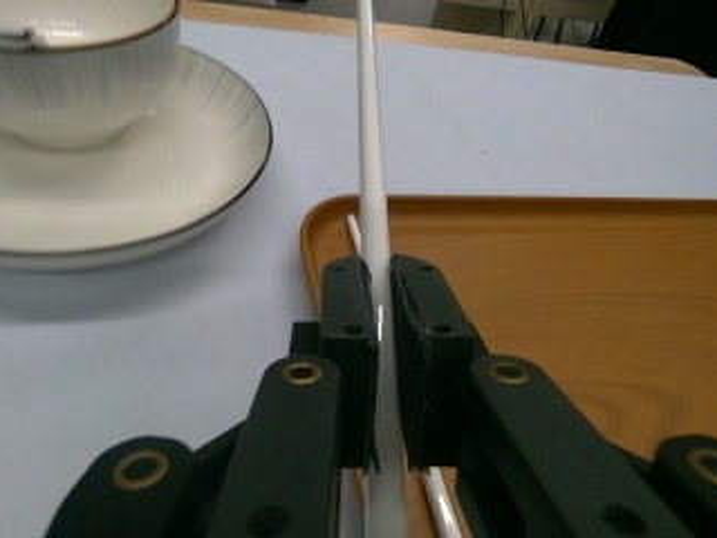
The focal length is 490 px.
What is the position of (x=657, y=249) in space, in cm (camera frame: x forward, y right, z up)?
(29.8, 17.6, 1.1)

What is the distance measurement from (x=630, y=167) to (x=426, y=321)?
1.161 feet

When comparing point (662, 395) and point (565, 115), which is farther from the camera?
point (565, 115)

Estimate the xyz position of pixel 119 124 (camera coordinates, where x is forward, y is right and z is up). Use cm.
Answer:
(21.3, -10.8, 6.6)

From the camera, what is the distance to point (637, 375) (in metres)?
0.225

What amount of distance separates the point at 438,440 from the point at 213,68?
257mm

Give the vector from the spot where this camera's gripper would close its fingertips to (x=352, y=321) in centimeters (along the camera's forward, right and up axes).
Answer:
(-3.6, -0.3, -0.1)

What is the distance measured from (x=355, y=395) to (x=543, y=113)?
38.1 cm

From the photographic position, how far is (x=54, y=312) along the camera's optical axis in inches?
7.00

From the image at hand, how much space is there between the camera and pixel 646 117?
17.11 inches

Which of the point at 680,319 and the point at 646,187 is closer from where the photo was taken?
the point at 680,319

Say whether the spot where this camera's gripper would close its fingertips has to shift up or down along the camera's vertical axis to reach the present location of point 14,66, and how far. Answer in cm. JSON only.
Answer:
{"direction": "up", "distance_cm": 8.0}

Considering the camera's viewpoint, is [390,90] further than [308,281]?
Yes

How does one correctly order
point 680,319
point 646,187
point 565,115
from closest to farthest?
1. point 680,319
2. point 646,187
3. point 565,115

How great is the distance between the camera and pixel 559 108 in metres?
0.406

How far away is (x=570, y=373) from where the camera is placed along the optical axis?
216 millimetres

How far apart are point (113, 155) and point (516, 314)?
209 mm

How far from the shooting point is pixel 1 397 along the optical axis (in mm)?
153

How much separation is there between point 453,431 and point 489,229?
20.9 cm

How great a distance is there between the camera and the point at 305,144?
290mm

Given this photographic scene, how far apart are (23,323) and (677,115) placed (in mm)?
526

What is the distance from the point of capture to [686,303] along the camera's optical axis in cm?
26.9

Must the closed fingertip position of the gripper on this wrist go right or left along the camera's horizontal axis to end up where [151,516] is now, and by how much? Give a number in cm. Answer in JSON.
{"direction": "left", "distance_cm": 2.3}

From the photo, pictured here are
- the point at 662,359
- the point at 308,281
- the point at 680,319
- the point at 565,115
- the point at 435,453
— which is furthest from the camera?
the point at 565,115

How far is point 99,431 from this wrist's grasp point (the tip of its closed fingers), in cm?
10.7

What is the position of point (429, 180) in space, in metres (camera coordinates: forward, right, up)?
(0.295, 0.042, 0.053)

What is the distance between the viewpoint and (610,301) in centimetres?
25.5
